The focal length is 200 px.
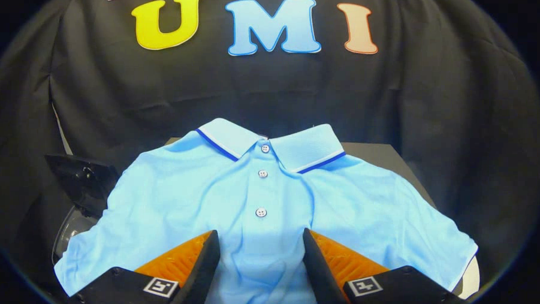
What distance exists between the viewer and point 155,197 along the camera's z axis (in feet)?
0.555

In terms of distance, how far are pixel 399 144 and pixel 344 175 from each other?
0.790 meters

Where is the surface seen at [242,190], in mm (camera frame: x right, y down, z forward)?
(-26, 42, 182)

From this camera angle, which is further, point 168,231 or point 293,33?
point 293,33

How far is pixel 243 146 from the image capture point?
0.783 feet

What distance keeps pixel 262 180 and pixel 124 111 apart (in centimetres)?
83.7

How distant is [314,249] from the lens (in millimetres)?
110

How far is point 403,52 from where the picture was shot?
2.074 ft

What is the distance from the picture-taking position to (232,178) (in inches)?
7.80

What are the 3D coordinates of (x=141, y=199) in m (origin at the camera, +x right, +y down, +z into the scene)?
(-0.132, 0.054, 0.165)

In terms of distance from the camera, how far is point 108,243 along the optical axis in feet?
0.371

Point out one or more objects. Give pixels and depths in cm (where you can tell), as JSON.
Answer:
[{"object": "light blue polo shirt", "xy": [259, 207], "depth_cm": 16.4}, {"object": "washing machine", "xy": [82, 182]}]

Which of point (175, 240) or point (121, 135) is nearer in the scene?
point (175, 240)

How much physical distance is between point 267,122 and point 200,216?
695 mm

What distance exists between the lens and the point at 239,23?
1.962 feet

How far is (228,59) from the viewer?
67.8 centimetres

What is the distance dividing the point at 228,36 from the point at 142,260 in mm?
809
